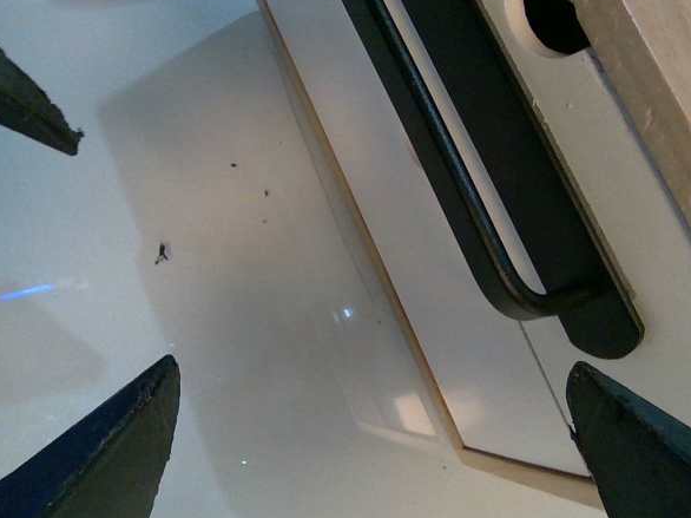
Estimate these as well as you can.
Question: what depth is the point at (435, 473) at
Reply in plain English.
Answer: Its depth is about 29.6 cm.

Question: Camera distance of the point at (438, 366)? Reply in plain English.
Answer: 27.9 cm from the camera.

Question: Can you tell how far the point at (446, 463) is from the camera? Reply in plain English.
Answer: Its depth is about 29.9 cm.

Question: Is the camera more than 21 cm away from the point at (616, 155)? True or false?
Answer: false

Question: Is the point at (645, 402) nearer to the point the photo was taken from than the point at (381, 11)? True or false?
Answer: true

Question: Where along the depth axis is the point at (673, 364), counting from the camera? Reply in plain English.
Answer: Approximately 13.6 cm.

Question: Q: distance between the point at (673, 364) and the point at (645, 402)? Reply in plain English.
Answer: Best guess: 6.4 cm.

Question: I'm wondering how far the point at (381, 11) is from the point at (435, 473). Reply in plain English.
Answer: I'd say 26.3 cm.

